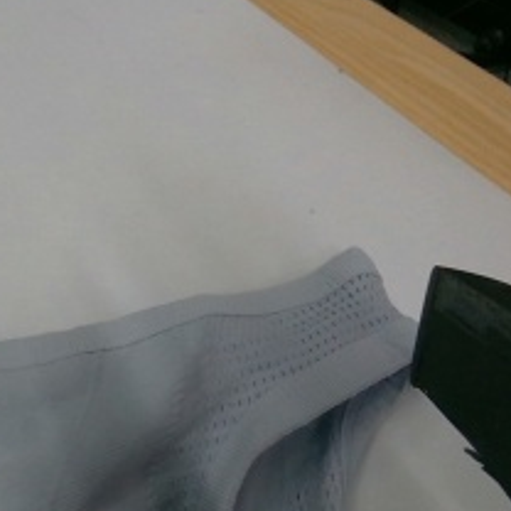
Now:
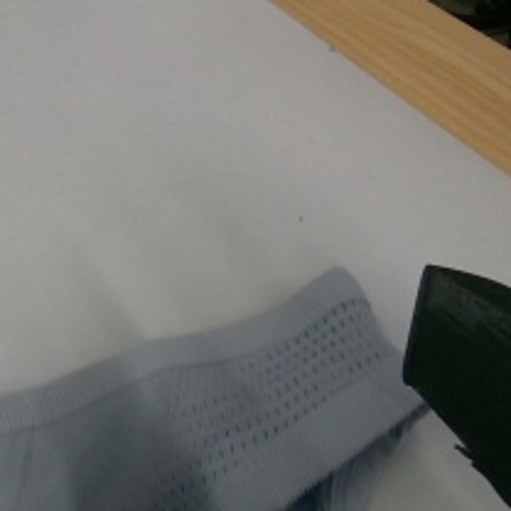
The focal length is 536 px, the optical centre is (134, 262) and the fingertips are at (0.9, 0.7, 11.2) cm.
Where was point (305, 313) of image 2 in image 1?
[326, 283]
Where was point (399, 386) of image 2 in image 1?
[403, 340]
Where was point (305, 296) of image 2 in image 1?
[327, 269]
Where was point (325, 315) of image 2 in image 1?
[343, 284]
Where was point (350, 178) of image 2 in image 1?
[358, 179]
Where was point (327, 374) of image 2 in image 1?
[344, 328]
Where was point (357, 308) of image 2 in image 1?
[370, 279]
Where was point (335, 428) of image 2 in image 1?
[350, 370]
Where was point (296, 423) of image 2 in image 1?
[316, 363]
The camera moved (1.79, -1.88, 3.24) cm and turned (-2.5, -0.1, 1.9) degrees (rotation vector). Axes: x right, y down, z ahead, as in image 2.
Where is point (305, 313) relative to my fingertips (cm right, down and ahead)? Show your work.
Match in image 1: (326, 283)
Lens distortion: small
Corrected for the turn = (326, 283) rotated by (2.5, 0.1, -1.9) degrees = (327, 253)
Shift in y = 253 - 313 = -60 px
Pixels from centre = 253 - 262 = -9 px
Depth = (focal length × move down - pixels from centre × move ahead) / shift = (536 × (-1.88) - (-9) × 3.24) / (-60) = (-1007.68 - (-29.16)) / (-60) = -978.52 / (-60) = 16.3 cm
Right of the camera = (x - centre x) × depth / focal length = (305 - 134) × 16.3 / 536 = 5.2 cm
Down from the camera = (y - centre y) × depth / focal length = (313 - 262) × 16.3 / 536 = 1.6 cm
Offset = (right, down, depth) - fingertips = (5.2, 1.6, 16.3) - (0.9, 0.7, 11.2) = (4.3, 0.9, 5.1) cm
Between the fingers? no
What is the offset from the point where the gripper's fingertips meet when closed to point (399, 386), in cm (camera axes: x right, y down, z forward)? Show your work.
Match in image 1: (403, 340)
Lens distortion: small
Corrected for the turn = (403, 340) rotated by (2.5, 0.1, -1.9) degrees = (405, 307)
Shift in y = 307 - 386 = -79 px
Pixels from centre = 307 - 262 = 45 px
Depth = (focal length × move down - pixels from centre × move ahead) / shift = (536 × (-1.88) - 45 × 3.24) / (-79) = (-1007.68 - 145.8) / (-79) = -1153.48 / (-79) = 14.6 cm
Right of the camera = (x - centre x) × depth / focal length = (399 - 134) × 14.6 / 536 = 7.2 cm
Down from the camera = (y - centre y) × depth / focal length = (386 - 262) × 14.6 / 536 = 3.4 cm
Offset = (right, down, depth) - fingertips = (7.2, 3.4, 14.6) - (0.9, 0.7, 11.2) = (6.3, 2.7, 3.4) cm
Between the fingers? no
